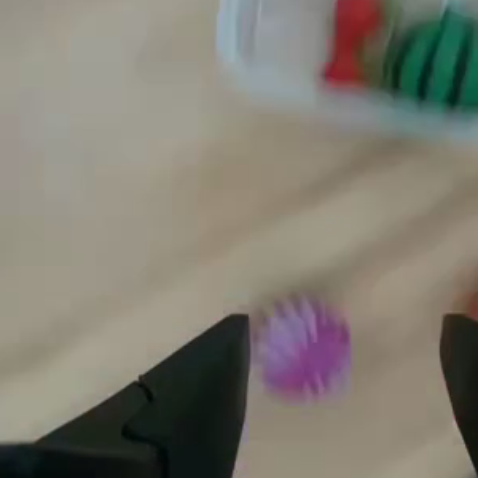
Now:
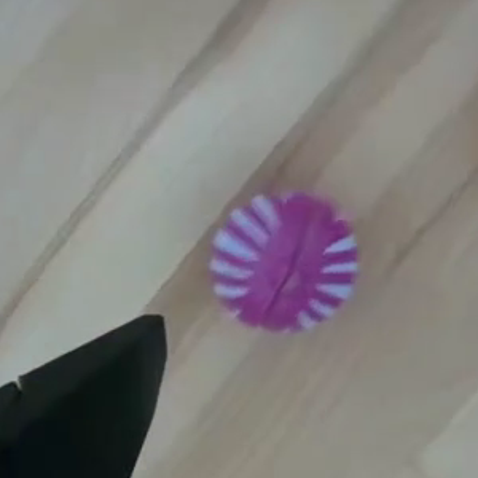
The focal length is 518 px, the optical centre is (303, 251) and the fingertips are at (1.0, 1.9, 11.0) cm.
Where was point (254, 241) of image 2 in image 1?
[297, 331]
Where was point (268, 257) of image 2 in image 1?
[302, 344]
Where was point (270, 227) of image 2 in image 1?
[309, 325]
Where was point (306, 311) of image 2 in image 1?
[309, 385]
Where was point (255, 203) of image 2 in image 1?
[303, 304]
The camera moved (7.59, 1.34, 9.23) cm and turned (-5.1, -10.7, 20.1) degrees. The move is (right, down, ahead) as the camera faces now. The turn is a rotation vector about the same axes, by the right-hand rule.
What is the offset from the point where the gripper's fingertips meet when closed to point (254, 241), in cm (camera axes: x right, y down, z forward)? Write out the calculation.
Match in image 1: (297, 331)
Lens distortion: small
With the camera's turn undone = (297, 331) rotated by (5.1, 10.7, -20.1) degrees = (413, 266)
Disparity in x = 413 - 254 = 159 px
Pixels from centre = 413 - 303 = 110 px
Depth = (focal length · move right - pixels from centre · move ahead) / disparity = (518 · 7.59 - 110 · 9.23) / 159 = (3931.62 - 1015.3) / 159 = 2916.32 / 159 = 18.3 cm
Right of the camera = (x - centre x) · depth / focal length = (254 - 303) · 18.3 / 518 = -1.7 cm
Down from the camera = (y - centre y) · depth / focal length = (241 - 251) · 18.3 / 518 = -0.4 cm
From the fingertips = (right, down, depth) - fingertips = (-1.7, -0.4, 18.3) - (1.0, 1.9, 11.0) = (-2.7, -2.3, 7.3) cm
Between the fingers? no
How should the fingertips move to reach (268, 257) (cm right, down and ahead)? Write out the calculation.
Match in image 1: (302, 344)
Lens distortion: small
With the camera's turn undone = (302, 344) rotated by (5.1, 10.7, -20.1) degrees = (422, 277)
Disparity in x = 422 - 268 = 154 px
Pixels from centre = 422 - 303 = 119 px
Depth = (focal length · move right - pixels from centre · move ahead) / disparity = (518 · 7.59 - 119 · 9.23) / 154 = (3931.62 - 1098.37) / 154 = 2833.25 / 154 = 18.4 cm
Right of the camera = (x - centre x) · depth / focal length = (268 - 303) · 18.4 / 518 = -1.2 cm
Down from the camera = (y - centre y) · depth / focal length = (257 - 251) · 18.4 / 518 = 0.2 cm
From the fingertips = (right, down, depth) - fingertips = (-1.2, 0.2, 18.4) - (1.0, 1.9, 11.0) = (-2.2, -1.7, 7.4) cm
Between the fingers? no
